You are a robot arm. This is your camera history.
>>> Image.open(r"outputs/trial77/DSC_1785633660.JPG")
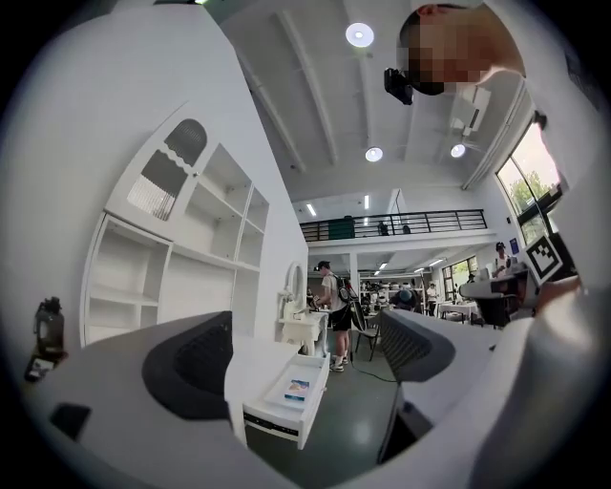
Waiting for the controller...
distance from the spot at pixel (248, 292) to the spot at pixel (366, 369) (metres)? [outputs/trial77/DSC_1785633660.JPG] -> Measured in 3D, the distance from the spot at pixel (248, 292) to the spot at pixel (366, 369) is 2.00 metres.
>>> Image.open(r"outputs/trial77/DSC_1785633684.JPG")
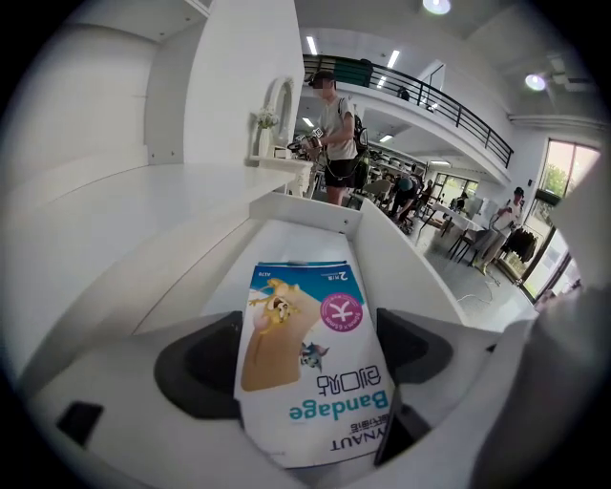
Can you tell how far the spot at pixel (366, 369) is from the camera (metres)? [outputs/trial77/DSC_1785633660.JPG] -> As far as I can tell, the spot at pixel (366, 369) is 1.60 metres from the camera.
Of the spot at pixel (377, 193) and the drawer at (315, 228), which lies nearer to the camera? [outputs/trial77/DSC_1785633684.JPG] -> Checking the spot at pixel (377, 193) against the drawer at (315, 228), the one with less depth is the drawer at (315, 228).
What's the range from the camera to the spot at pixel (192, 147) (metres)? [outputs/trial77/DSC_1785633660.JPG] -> The estimated depth of the spot at pixel (192, 147) from the camera is 0.50 metres.
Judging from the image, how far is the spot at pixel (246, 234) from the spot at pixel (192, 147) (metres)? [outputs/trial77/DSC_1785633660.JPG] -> The segment joining the spot at pixel (246, 234) and the spot at pixel (192, 147) has a length of 0.80 metres.
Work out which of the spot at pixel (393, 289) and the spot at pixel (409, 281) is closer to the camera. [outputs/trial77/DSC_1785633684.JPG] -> Between the spot at pixel (393, 289) and the spot at pixel (409, 281), the one that comes first in depth is the spot at pixel (409, 281).
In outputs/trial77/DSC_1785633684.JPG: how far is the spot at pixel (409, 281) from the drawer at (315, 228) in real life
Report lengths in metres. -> The segment joining the drawer at (315, 228) and the spot at pixel (409, 281) has a length of 0.25 metres.
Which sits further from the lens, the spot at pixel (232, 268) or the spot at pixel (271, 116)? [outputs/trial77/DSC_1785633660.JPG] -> In terms of distance to the camera, between the spot at pixel (271, 116) and the spot at pixel (232, 268) the larger belongs to the spot at pixel (271, 116).
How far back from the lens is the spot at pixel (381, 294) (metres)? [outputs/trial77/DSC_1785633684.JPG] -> Looking through the camera, the spot at pixel (381, 294) is about 0.17 metres away.
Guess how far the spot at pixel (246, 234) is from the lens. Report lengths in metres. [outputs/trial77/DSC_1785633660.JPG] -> The spot at pixel (246, 234) sits 1.21 metres from the camera.
